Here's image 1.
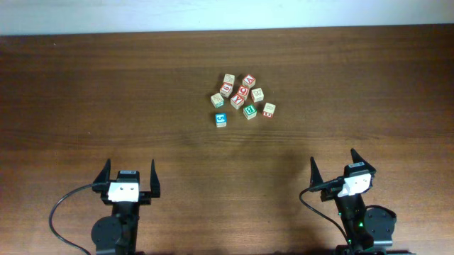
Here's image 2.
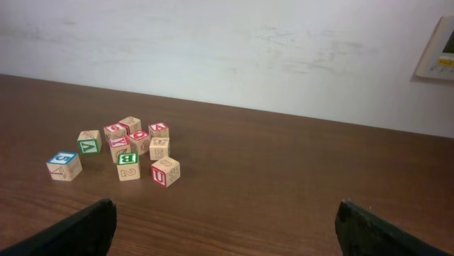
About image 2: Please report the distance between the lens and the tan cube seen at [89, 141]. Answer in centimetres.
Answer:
39.6 cm
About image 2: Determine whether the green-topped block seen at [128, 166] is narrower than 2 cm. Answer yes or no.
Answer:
no
